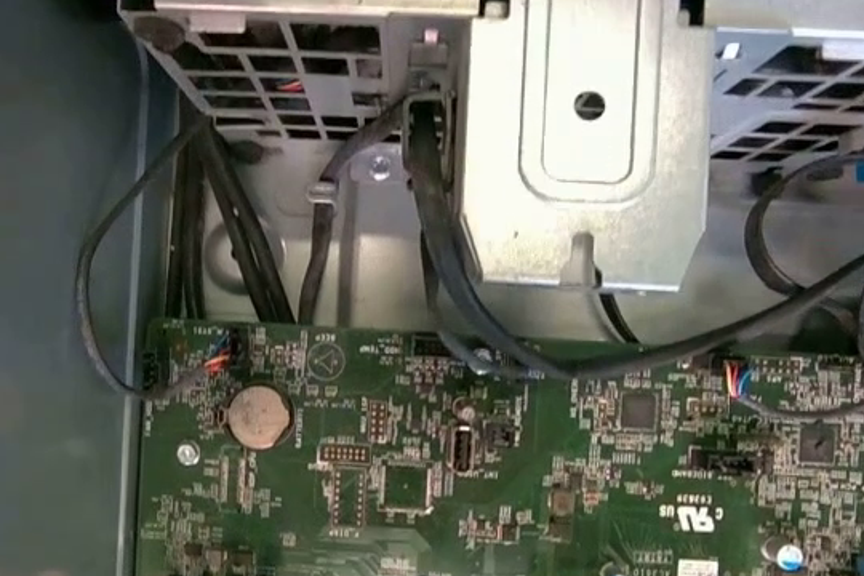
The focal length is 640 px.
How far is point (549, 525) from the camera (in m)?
0.205
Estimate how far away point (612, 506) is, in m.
0.205
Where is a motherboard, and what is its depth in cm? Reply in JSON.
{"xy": [506, 437], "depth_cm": 20.2}
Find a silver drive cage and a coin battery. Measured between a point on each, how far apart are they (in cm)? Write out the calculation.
Silver drive cage: at (584, 135), depth ~ 12.4 cm
Coin battery: at (258, 416), depth ~ 20.3 cm
Offset in the image plane ~ 10.1 cm
Depth offset = 20.3 - 12.4 = 7.9 cm
Distance = sqrt(offset in the image plane**2 + depth offset**2) = sqrt(10.1**2 + 7.9**2) = 12.8 cm
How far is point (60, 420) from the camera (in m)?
0.164
